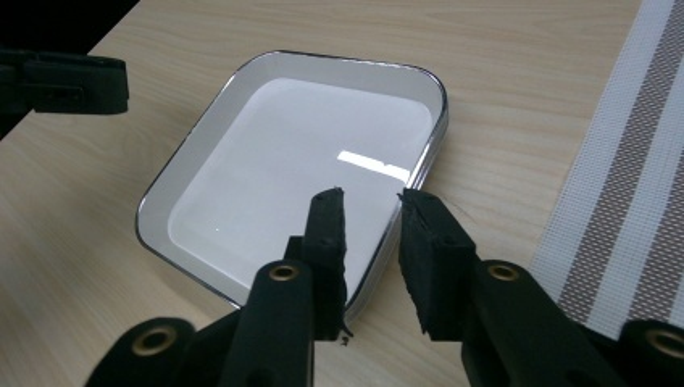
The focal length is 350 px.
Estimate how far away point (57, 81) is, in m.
0.171
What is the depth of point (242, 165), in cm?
23.5
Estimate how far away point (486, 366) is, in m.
0.064
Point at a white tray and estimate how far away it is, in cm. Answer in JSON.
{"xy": [320, 123], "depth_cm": 23.1}
